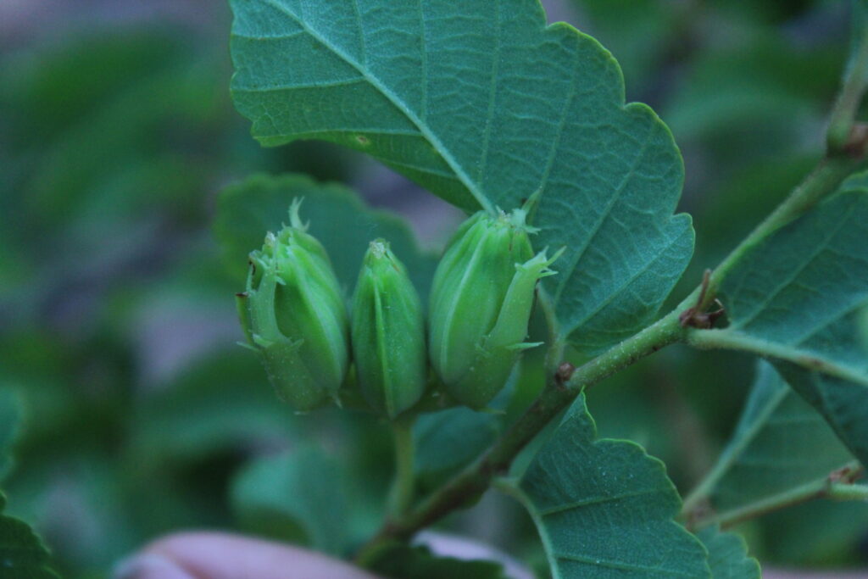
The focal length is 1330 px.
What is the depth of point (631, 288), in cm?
9.0
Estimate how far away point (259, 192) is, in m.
0.11
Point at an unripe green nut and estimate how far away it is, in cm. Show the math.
Position in the image: (296, 316)
Endpoints: (292, 203), (312, 408)
Apparent size = √((312 − 292)² + (408 − 203)²) = 206 px
Real size ≈ 1.4 cm
Depth = focal length × real size ÷ apparent size = 1330 × 1.4 ÷ 206 = 9.0 cm
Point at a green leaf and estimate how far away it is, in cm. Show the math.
Position in the image: (325, 225)
Endpoints: (219, 203), (434, 258)
Apparent size = √((434 − 219)² + (258 − 203)²) = 222 px
Real size ≈ 1.8 cm
Depth = focal length × real size ÷ apparent size = 1330 × 1.8 ÷ 222 = 10.8 cm
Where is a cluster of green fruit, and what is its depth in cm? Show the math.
Position in the image: (394, 317)
Endpoints: (246, 330), (532, 303)
Apparent size = √((532 − 246)² + (330 − 303)²) = 287 px
Real size ≈ 1.9 cm
Depth = focal length × real size ÷ apparent size = 1330 × 1.9 ÷ 287 = 8.8 cm
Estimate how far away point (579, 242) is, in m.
0.09
